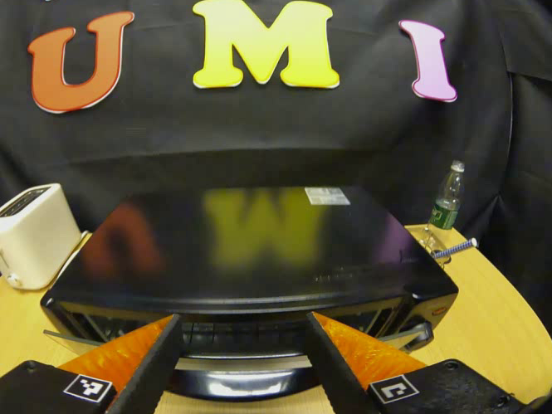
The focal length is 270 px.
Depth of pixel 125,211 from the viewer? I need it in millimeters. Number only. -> 248
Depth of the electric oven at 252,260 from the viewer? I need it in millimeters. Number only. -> 180
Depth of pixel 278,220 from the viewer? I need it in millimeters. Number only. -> 238
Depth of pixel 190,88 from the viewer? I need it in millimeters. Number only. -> 487
